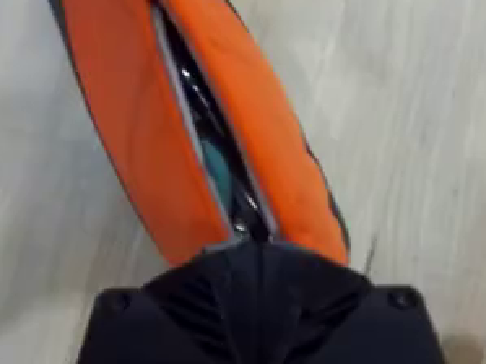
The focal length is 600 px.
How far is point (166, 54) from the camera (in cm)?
21.6
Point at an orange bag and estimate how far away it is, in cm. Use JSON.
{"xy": [187, 101], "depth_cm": 21.6}
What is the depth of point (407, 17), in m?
0.315
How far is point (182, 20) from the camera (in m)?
0.214
